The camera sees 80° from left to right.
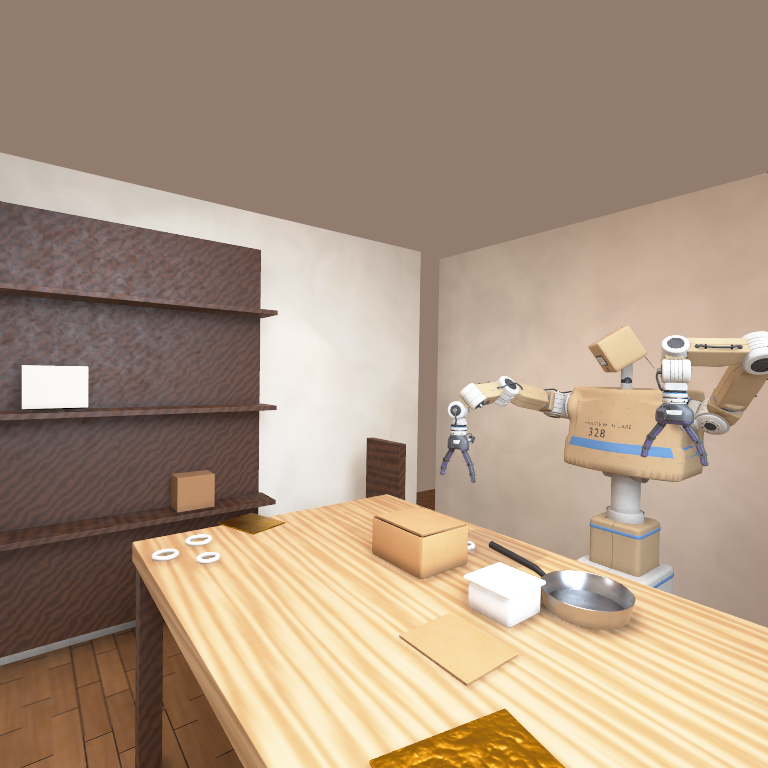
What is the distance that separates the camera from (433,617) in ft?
3.621

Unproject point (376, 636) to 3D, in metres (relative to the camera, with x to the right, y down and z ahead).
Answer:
(-0.017, 0.561, 1.020)

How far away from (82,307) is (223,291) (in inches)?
26.17

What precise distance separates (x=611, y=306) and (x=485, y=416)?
1159 millimetres

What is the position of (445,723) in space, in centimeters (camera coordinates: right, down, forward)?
(10.3, 56.8, 76.9)

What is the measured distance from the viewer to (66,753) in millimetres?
1610

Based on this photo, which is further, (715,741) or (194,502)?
(194,502)

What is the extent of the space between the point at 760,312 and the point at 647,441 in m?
1.373

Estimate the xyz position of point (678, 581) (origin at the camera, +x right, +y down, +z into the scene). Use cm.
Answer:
(153.5, 102.9, 239.3)

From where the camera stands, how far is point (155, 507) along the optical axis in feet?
7.657

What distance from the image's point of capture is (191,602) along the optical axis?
1.157 metres

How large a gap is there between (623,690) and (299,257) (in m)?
2.679

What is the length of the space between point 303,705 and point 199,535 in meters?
0.934

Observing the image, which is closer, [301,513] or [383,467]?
[301,513]

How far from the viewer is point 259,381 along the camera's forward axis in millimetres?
2654

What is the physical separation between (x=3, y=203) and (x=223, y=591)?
190.9cm

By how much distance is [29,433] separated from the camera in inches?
79.32

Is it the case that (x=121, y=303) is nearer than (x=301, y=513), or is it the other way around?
(x=301, y=513)

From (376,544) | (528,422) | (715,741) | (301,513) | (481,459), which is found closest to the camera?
(715,741)

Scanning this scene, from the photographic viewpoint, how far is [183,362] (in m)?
2.397

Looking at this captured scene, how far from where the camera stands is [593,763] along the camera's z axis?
0.694 metres

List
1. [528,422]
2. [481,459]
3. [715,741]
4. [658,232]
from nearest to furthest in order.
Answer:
[715,741] < [658,232] < [528,422] < [481,459]

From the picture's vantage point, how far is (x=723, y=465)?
88.11 inches
